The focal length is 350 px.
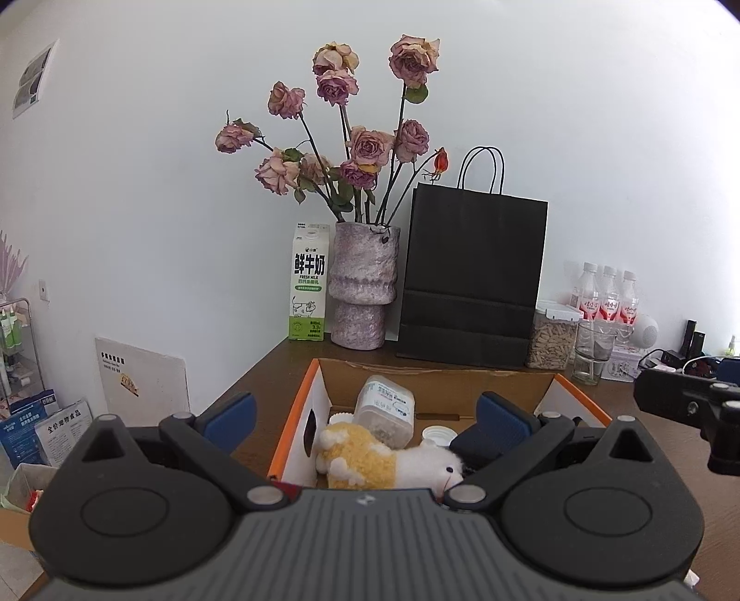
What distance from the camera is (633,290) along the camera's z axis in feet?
2.120

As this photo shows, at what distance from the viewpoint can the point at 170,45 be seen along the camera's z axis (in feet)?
2.224

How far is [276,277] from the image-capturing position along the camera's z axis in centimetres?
78.9

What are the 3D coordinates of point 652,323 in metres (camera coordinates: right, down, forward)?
(0.684, 0.035, 0.621)

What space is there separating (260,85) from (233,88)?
0.250 ft

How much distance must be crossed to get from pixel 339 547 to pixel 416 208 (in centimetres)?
62.1

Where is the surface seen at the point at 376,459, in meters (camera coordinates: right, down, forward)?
(0.007, 0.120, 0.260)

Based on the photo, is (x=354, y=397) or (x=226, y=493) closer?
(x=226, y=493)

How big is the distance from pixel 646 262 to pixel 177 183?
122.5cm

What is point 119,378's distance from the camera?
0.937 metres

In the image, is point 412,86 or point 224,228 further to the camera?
point 224,228

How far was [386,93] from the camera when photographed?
2.177ft

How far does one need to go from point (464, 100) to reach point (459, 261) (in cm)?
37.9

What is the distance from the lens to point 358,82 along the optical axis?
26.18 inches

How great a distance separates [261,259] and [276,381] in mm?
372

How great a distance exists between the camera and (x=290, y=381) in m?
0.516

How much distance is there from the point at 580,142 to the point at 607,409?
1.922ft

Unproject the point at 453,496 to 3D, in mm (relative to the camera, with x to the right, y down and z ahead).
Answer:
(17, 37, 59)

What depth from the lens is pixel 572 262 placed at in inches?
27.01

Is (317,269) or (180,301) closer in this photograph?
(317,269)

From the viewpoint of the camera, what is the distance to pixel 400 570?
4.0 cm

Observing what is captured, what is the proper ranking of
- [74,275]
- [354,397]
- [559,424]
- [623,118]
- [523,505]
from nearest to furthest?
[523,505]
[559,424]
[354,397]
[623,118]
[74,275]

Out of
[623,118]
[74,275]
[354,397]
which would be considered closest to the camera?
[354,397]
